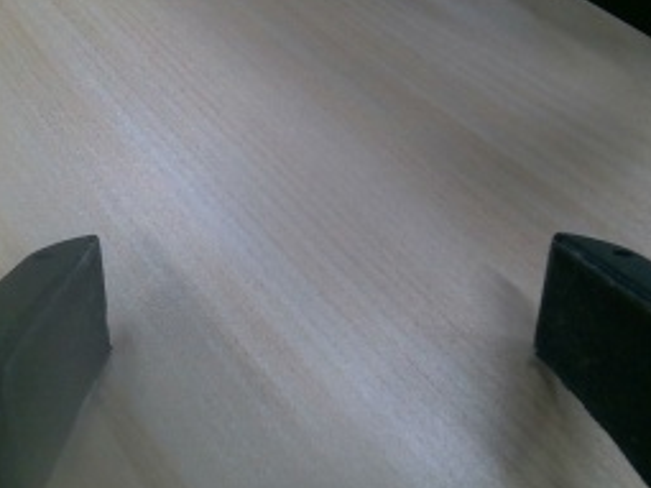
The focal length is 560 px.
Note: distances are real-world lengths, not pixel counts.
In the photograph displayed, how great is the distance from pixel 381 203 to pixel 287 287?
0.091 feet

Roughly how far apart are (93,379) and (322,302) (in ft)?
0.143

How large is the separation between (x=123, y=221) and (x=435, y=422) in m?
0.072

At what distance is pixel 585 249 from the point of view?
8.4 cm

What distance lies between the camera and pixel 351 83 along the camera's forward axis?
0.134 meters

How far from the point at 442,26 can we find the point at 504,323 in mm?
79

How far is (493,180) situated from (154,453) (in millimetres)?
87

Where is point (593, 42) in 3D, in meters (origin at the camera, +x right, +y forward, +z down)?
(0.067, 0.145, -0.051)

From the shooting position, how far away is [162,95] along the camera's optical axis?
129 mm

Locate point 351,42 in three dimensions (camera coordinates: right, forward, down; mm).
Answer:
(6, 140, -51)

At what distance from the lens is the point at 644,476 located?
75 mm

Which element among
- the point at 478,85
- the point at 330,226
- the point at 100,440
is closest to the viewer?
the point at 100,440

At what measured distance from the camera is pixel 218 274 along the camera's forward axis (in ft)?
0.356

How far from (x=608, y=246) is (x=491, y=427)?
3.6 cm

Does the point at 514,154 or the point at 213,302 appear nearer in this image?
the point at 213,302

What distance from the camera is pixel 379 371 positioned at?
10.2cm

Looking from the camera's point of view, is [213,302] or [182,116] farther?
[182,116]

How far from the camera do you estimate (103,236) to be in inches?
4.36

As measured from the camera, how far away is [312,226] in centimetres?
11.5

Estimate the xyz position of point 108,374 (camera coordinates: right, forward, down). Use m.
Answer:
(-0.040, 0.098, 0.024)

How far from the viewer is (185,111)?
0.417 feet

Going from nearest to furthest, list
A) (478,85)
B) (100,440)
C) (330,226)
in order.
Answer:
(100,440) → (330,226) → (478,85)
